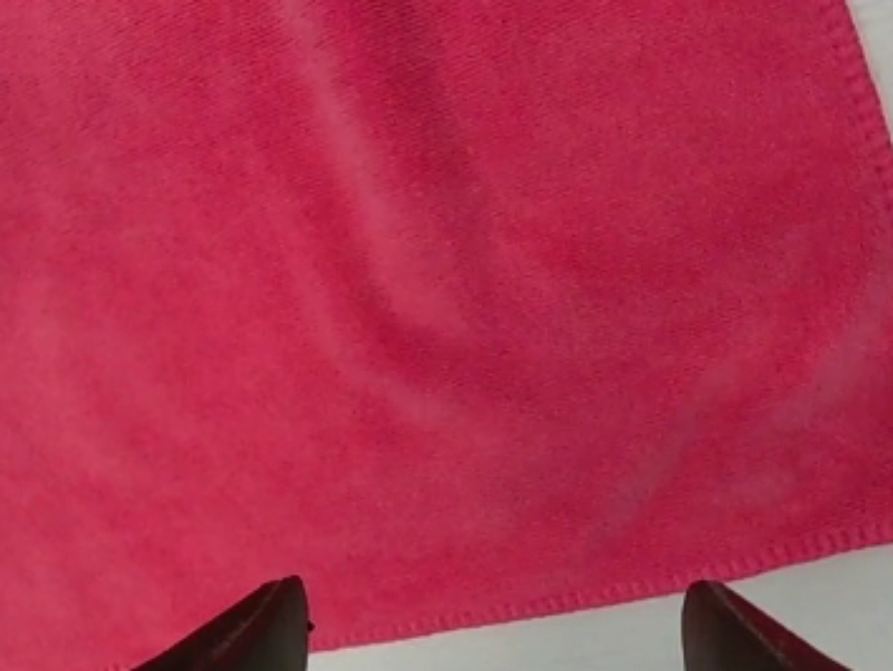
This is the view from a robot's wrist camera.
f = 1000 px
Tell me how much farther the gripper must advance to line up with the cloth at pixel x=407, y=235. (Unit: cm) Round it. 12 cm
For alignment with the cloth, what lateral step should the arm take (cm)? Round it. 2 cm left
